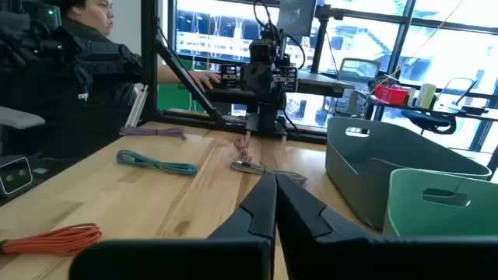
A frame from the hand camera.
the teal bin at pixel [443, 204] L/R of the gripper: right
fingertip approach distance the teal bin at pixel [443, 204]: 18.8 cm
